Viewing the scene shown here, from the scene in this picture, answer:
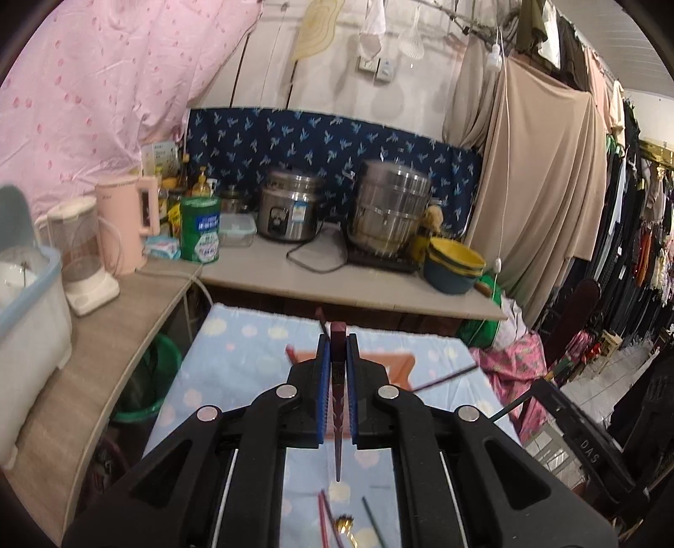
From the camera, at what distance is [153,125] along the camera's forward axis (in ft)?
2.336

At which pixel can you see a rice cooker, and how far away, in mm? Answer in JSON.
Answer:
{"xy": [291, 211], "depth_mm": 897}

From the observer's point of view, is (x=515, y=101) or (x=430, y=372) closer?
(x=430, y=372)

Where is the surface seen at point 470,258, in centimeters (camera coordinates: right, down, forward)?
(52.4, -5.9, 92.8)

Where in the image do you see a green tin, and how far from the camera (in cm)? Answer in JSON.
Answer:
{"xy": [200, 230], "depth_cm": 64.8}

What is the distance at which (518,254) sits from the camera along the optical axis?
3.860ft

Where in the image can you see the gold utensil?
(343, 525)

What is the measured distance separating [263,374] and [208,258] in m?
0.426

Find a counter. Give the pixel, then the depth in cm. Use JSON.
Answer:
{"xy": [337, 287], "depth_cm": 76.7}

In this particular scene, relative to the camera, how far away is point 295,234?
95.2cm

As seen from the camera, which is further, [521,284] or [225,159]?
[521,284]

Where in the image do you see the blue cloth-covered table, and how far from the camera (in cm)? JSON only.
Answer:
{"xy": [236, 380], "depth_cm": 41.5}

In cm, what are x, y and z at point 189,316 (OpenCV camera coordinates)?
(-48.3, 13.9, 73.8)

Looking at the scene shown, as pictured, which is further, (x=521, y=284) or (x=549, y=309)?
(x=521, y=284)

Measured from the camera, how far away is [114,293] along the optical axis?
1.400 ft

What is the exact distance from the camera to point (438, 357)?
23.85 inches

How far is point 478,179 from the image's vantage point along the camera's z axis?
3.614 feet

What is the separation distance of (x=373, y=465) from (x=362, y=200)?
0.780 meters

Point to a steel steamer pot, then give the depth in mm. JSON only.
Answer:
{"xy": [390, 211], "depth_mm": 838}

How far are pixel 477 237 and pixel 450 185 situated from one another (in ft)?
0.974

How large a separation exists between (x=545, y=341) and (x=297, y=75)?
180.3 cm

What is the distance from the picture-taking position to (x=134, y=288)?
486 millimetres

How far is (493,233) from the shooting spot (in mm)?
1119
